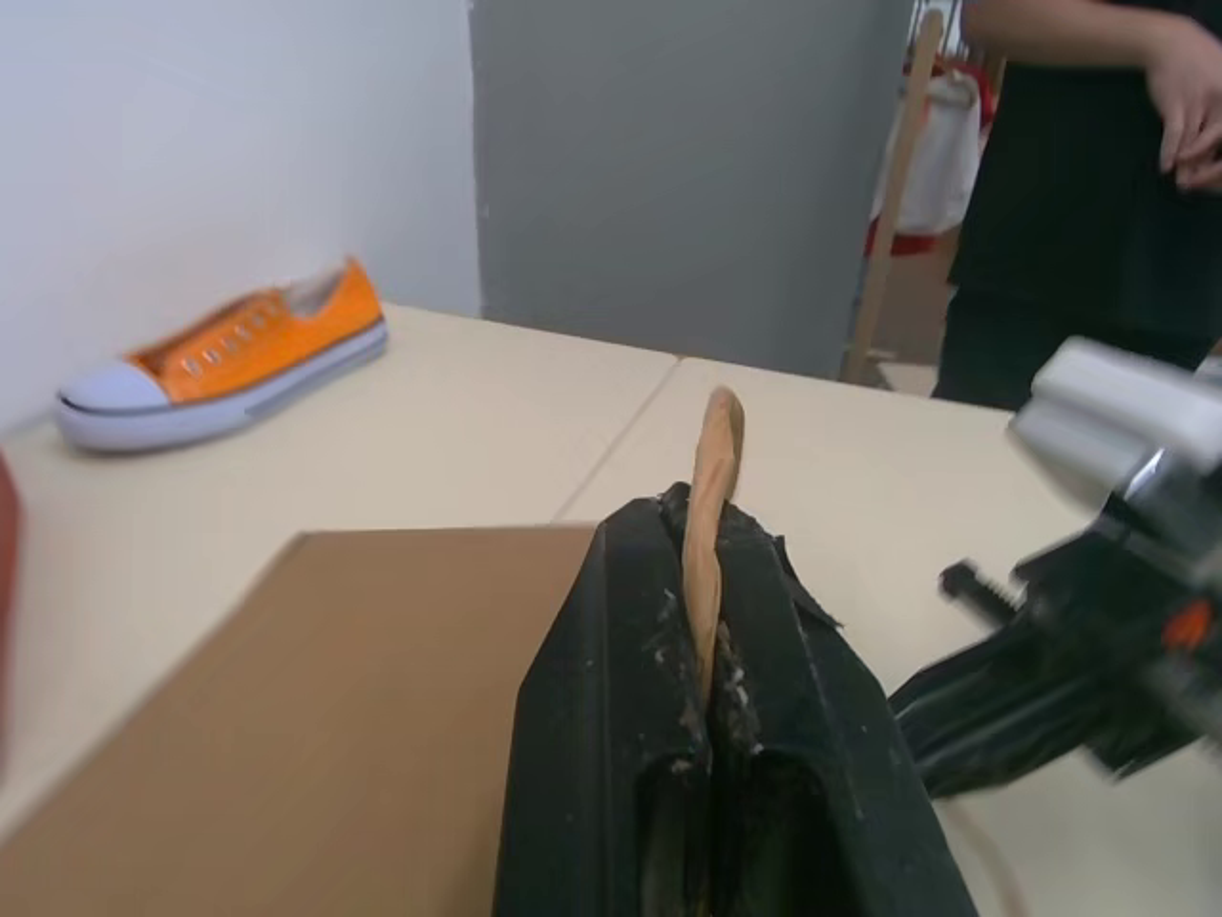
The object referred to as the sneaker is roughly 255mm long.
The true width of the sneaker is 80mm.
The camera sees the sneaker at a depth of 573mm.
